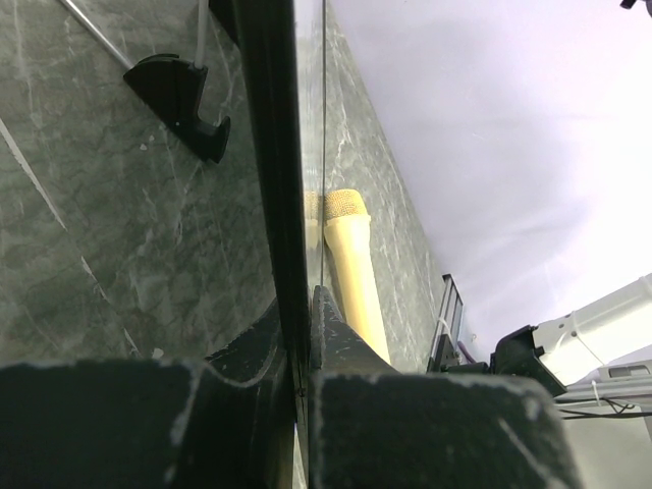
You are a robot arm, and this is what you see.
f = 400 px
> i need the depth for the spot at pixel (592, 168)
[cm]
65.4 centimeters
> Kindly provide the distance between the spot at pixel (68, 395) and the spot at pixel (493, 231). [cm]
78.9 centimeters
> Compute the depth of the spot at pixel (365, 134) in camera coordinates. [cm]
61.0 centimeters
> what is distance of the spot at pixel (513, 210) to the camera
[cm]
71.8 centimeters
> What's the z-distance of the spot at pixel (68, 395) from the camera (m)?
0.033 meters
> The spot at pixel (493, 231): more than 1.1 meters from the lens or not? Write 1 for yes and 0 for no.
0
